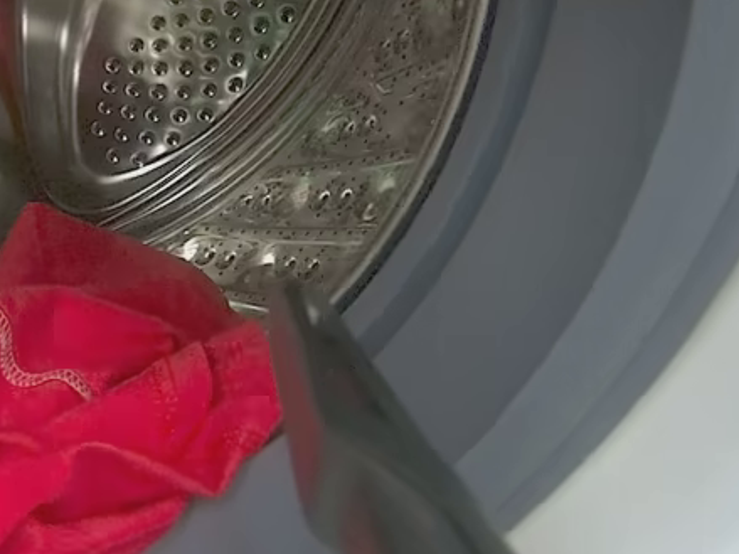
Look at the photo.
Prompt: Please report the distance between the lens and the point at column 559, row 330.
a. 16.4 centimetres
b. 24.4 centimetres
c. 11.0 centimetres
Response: a

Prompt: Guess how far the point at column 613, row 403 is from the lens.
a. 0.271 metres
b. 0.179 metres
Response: b

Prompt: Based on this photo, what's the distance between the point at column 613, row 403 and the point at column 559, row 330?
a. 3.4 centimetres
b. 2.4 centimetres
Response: b

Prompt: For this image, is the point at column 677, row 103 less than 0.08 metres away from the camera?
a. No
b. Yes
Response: a

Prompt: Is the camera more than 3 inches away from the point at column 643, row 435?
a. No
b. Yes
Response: b

